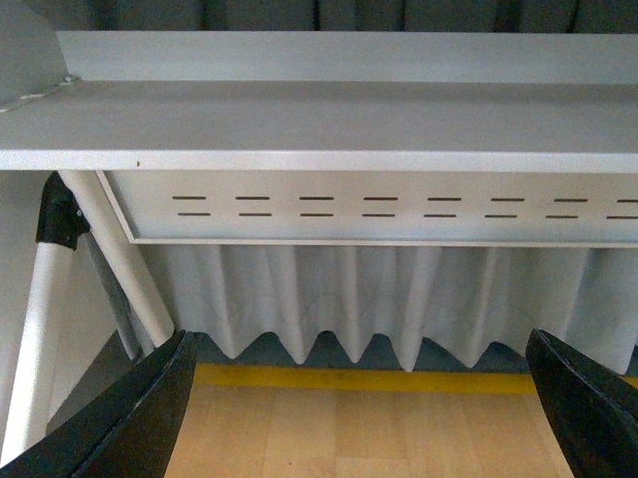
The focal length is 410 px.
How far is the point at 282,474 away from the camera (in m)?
0.65

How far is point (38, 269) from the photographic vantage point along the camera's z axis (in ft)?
1.65

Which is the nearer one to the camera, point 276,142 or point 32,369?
point 276,142

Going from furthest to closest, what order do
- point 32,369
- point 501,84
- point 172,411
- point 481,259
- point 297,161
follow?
1. point 481,259
2. point 501,84
3. point 32,369
4. point 297,161
5. point 172,411

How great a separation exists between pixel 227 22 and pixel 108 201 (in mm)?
282

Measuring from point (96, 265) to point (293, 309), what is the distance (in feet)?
1.06

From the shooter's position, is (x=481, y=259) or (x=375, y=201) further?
(x=481, y=259)

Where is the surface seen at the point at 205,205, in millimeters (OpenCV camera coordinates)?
(-152, -45, 554)

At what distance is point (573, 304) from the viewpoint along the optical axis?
642mm

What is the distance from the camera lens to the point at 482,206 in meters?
0.54

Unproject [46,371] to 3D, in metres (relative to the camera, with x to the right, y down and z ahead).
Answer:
(-0.307, 0.149, 0.456)

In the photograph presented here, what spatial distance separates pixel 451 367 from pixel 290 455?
0.36m

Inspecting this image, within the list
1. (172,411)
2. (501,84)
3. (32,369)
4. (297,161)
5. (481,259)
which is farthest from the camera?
(481,259)

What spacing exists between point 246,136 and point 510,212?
1.207 ft

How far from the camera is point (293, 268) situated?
2.236 ft

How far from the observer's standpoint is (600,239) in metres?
0.59

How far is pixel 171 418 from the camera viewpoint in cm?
8.5

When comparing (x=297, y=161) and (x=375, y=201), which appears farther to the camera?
(x=375, y=201)

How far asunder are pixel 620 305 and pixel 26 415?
0.84 m

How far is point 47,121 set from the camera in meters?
0.43

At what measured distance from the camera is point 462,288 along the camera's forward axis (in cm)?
72.9

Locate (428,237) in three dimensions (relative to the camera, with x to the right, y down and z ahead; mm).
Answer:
(156, -2, 587)

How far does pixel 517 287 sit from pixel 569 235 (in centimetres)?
16.5
